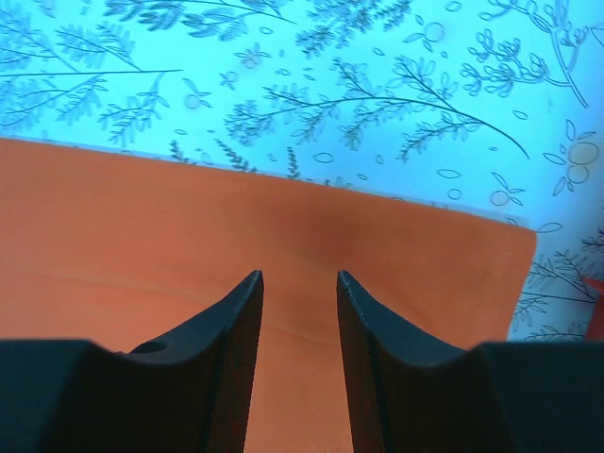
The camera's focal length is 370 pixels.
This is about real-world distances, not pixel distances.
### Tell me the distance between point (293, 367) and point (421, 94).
17.7 centimetres

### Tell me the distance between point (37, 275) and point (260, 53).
22.0 centimetres

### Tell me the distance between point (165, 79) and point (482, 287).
21.4 centimetres

